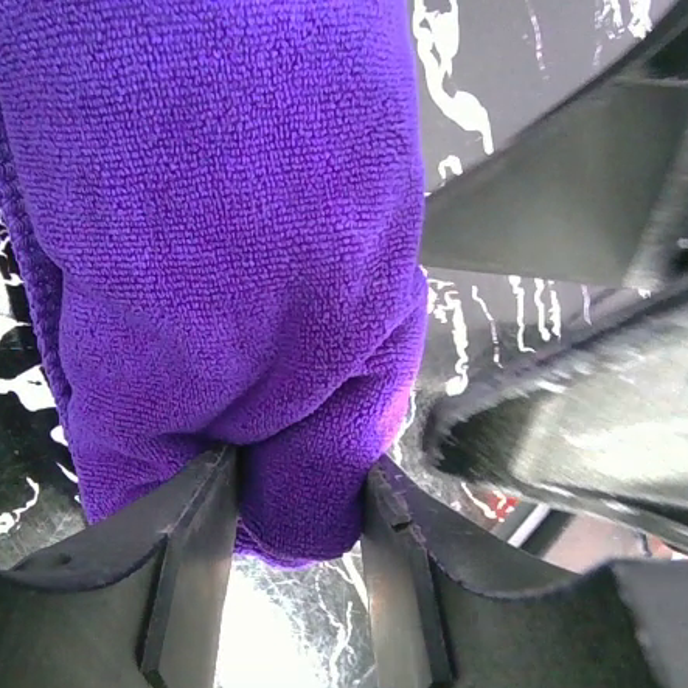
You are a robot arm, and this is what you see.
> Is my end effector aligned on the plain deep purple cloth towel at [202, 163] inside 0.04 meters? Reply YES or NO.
NO
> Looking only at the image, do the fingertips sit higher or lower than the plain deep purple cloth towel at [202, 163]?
lower
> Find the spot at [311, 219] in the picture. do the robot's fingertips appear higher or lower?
lower
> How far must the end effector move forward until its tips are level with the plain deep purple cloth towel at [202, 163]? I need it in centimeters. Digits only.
1.1
